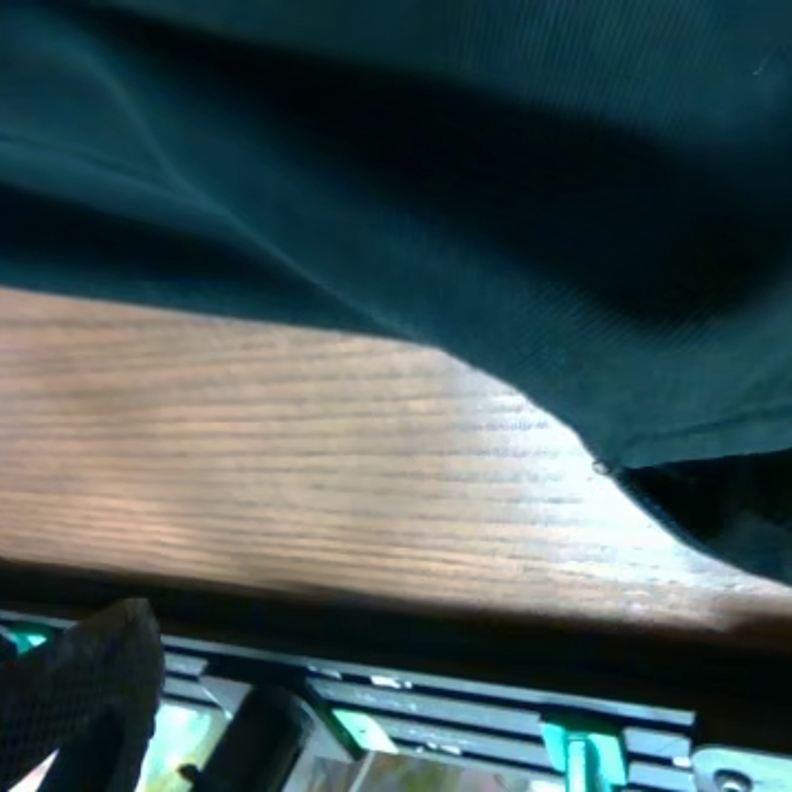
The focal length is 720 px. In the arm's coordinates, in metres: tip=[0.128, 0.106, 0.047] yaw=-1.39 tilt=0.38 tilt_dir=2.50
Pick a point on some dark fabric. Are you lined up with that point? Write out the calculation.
Dark fabric: pixel (628, 196)
Going straight down, the gripper lands at: (598, 371)
Gap right in the picture: about 0.003 m
Gap up in the picture: about 0.042 m
Picture right, in the arm's axes = (cos(yaw), sin(yaw)) = (cos(-1.39), sin(-1.39)) = (0.180, -0.984)
Picture up, in the arm's axes = (-sin(yaw), cos(yaw)) = (0.984, 0.180)
Move = gap right * picture right + gap up * picture up = 0.003 * (0.180, -0.984) + 0.042 * (0.984, 0.180) = (0.042, 0.005) m
Target = tip + move = (0.128, 0.106) + (0.042, 0.005) = (0.170, 0.111) m
Length of the move = sqrt(0.042^2 + 0.005^2) = 0.042 m
Lined up (within 0.02 m)? 0.042 >= 0.02, so no
